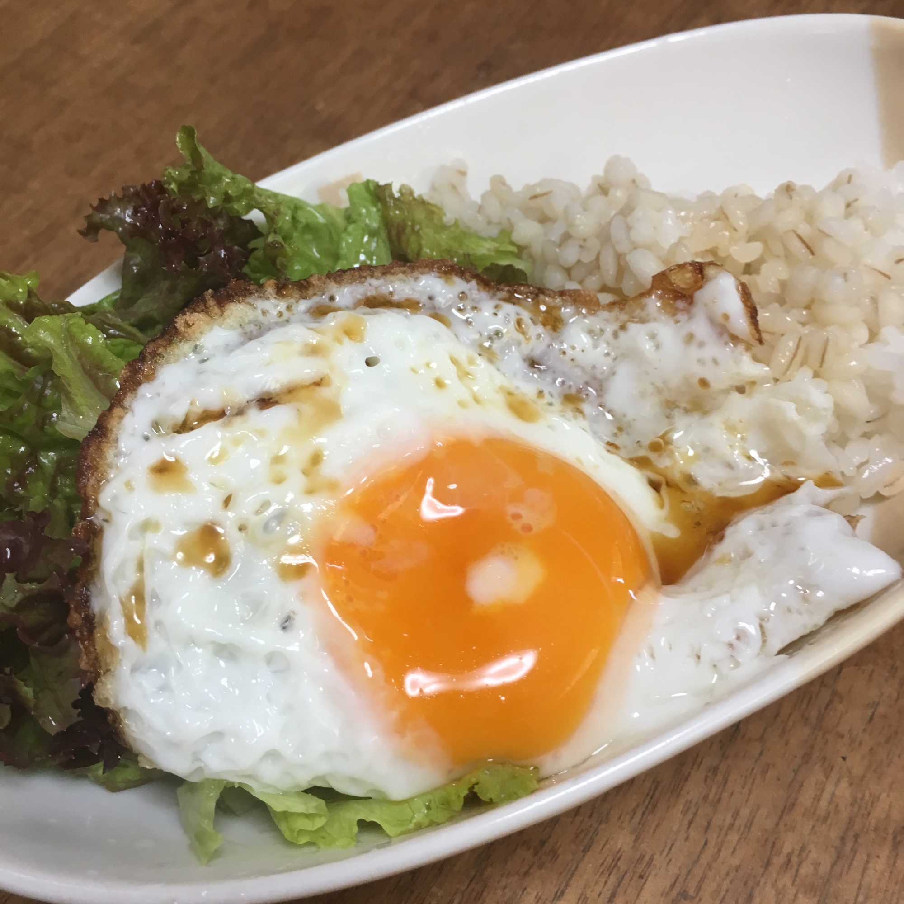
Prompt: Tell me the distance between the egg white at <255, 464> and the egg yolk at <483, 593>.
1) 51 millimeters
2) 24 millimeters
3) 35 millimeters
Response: 3) 35 millimeters

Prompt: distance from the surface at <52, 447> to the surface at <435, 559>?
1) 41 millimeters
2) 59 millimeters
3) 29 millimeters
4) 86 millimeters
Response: 2) 59 millimeters

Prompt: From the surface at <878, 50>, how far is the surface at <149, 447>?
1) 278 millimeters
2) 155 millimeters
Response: 2) 155 millimeters

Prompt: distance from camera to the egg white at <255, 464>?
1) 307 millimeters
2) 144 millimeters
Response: 2) 144 millimeters

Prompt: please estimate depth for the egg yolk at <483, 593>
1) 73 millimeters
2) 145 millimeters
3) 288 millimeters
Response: 2) 145 millimeters

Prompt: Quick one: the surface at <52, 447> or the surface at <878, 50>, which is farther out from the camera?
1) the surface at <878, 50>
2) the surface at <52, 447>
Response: 1) the surface at <878, 50>

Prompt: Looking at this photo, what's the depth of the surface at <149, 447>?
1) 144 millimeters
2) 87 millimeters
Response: 1) 144 millimeters

